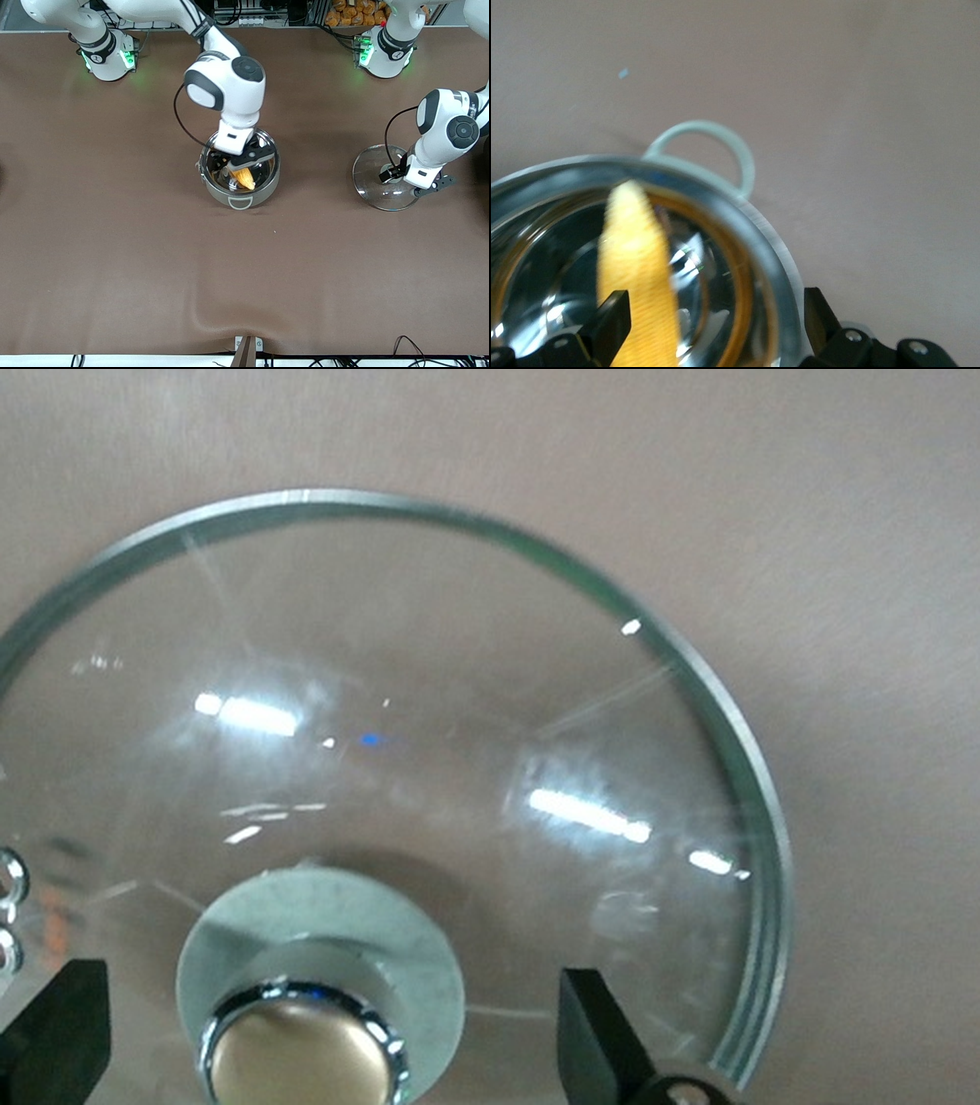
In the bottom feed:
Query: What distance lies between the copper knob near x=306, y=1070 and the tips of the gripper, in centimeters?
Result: around 1.4 centimeters
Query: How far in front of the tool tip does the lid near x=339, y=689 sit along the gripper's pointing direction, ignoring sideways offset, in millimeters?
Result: around 45 millimeters
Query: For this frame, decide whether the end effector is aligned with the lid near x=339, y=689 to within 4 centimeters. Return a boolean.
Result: false
